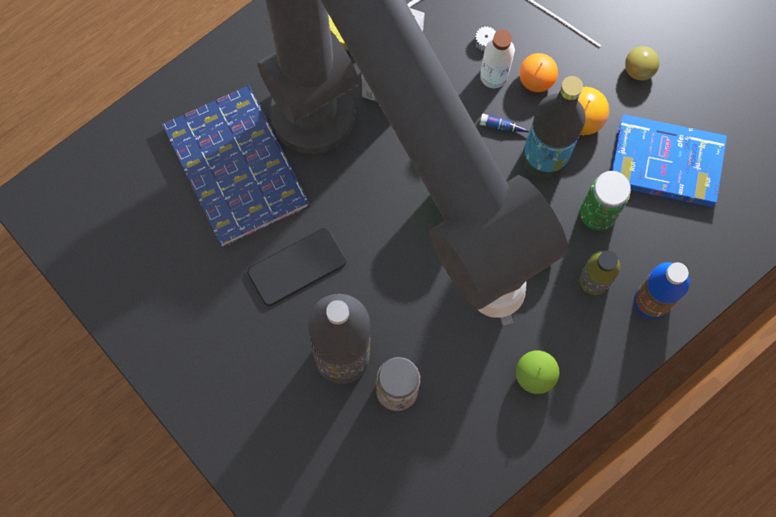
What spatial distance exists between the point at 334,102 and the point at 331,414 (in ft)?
1.633

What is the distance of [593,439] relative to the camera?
8.777ft

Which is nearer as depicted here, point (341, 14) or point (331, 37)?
point (341, 14)

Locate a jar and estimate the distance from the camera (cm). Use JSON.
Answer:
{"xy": [398, 384], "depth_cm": 187.4}

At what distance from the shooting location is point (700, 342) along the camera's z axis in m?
2.736

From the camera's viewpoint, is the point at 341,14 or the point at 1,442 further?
the point at 1,442

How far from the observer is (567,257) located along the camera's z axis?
2054mm

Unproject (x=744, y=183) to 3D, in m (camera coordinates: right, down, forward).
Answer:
(0.591, -0.124, 2.093)

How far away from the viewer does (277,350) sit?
2005 mm

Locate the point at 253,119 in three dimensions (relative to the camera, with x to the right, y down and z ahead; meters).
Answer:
(-0.223, -0.230, 2.092)

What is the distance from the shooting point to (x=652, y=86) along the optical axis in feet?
7.015

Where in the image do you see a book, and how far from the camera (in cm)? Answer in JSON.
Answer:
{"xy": [236, 166], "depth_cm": 206.9}

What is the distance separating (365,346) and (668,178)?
0.606 meters

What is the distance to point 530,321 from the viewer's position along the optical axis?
6.641 ft

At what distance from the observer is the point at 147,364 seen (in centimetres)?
199.6

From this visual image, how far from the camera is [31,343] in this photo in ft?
8.903

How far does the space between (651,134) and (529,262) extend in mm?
774

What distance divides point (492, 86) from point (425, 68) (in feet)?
2.492

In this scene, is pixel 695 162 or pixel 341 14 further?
pixel 695 162
